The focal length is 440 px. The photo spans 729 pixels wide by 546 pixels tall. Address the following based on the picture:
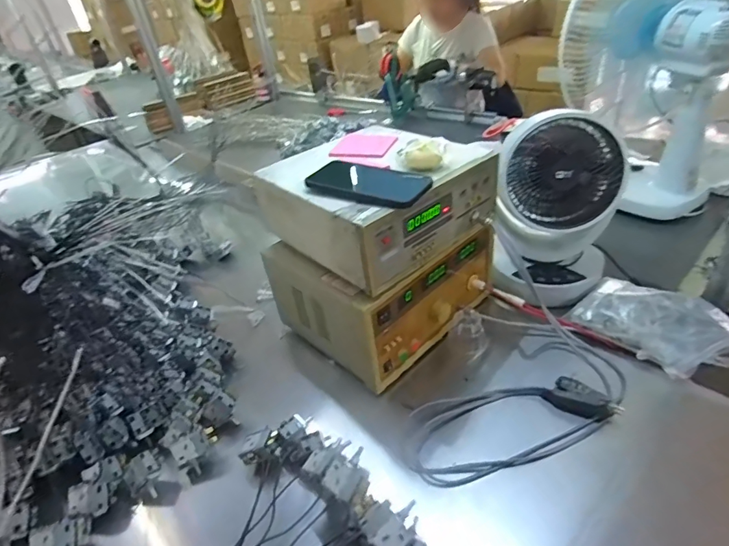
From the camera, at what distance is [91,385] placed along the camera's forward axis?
2.226 feet

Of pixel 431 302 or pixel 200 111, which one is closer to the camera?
pixel 431 302

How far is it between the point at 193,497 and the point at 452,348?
467 millimetres

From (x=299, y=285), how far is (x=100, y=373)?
349mm

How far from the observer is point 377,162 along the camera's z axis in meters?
0.661

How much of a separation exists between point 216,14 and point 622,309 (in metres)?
1.909

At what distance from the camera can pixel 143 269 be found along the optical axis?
952 mm

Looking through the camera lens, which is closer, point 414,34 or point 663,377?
point 663,377

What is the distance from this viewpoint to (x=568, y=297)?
762mm

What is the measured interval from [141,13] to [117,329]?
1.432 m

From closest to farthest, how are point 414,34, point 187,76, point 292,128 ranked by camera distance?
point 292,128 < point 414,34 < point 187,76

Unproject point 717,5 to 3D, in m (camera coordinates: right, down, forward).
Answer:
(0.595, -0.451, 0.736)

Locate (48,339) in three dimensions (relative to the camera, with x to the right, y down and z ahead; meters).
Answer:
(-0.549, 0.116, 0.760)

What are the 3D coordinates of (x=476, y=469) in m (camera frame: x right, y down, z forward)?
(0.144, 0.253, 0.561)

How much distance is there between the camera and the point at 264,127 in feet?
5.748

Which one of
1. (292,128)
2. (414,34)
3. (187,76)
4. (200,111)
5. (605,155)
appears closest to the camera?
(605,155)

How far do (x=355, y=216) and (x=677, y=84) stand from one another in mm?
778

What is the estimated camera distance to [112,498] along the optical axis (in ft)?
1.866

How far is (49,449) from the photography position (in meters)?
0.599

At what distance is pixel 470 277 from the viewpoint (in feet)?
2.524

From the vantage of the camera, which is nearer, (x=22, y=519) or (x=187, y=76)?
(x=22, y=519)

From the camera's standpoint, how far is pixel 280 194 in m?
0.625

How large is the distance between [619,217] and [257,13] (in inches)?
71.02
